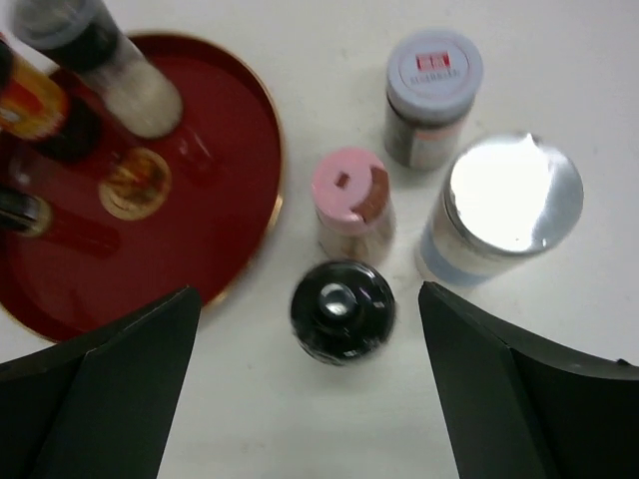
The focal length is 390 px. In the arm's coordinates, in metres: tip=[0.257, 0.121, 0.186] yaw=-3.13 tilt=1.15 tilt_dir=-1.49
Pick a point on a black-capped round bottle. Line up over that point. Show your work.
Black-capped round bottle: at (342, 304)
Going straight down, the gripper lands at: (325, 307)
Error right in the picture ≈ 0.008 m
Error up in the picture ≈ 0.000 m
Picture right, in the arm's axes = (cos(yaw), sin(yaw)) = (cos(-3.13), sin(-3.13)) = (-1.000, -0.012)
Picture up, in the arm's axes = (-sin(yaw), cos(yaw)) = (0.012, -1.000)
Move = error right × picture right + error up × picture up = 0.008 × (-1.000, -0.012) + 0.000 × (0.012, -1.000) = (-0.008, 0.000) m
Target = tip + move = (0.257, 0.121) + (-0.008, 0.000) = (0.249, 0.121) m
Length of the move = √((-0.008)² + 0.000²) = 0.008 m
Already lined up (within 0.02 m)? 0.008 < 0.02, so yes
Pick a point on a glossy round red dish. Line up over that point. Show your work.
Glossy round red dish: at (65, 286)
Going straight down, the gripper lands at: (325, 307)
Error right in the picture ≈ -0.254 m
Error up in the picture ≈ 0.038 m
Picture right, in the arm's axes = (cos(yaw), sin(yaw)) = (cos(-3.13), sin(-3.13)) = (-1.000, -0.012)
Picture up, in the arm's axes = (-sin(yaw), cos(yaw)) = (0.012, -1.000)
Move = error right × picture right + error up × picture up = -0.254 × (-1.000, -0.012) + 0.038 × (0.012, -1.000) = (0.254, -0.035) m
Target = tip + move = (0.257, 0.121) + (0.254, -0.035) = (0.511, 0.086) m
Length of the move = √(0.254² + (-0.035)²) = 0.256 m
Already lined up (within 0.02 m)? 0.256 ≥ 0.02, so no
